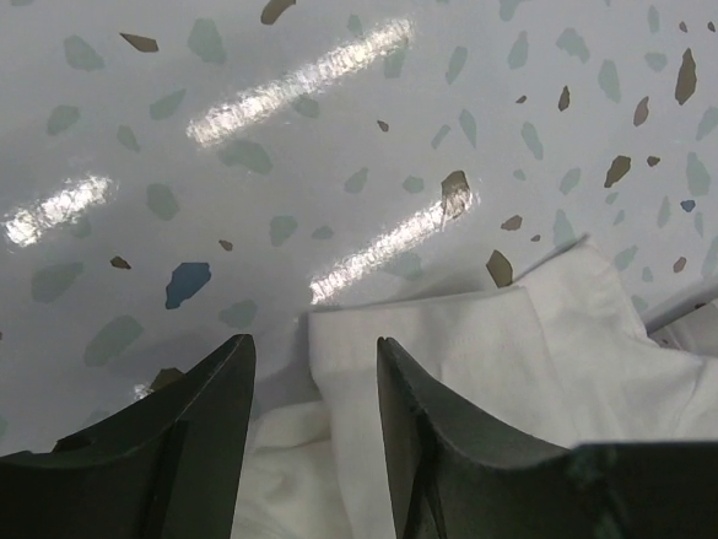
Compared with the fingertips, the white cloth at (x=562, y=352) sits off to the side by 117 mm right.
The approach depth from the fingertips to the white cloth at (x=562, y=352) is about 41 mm.
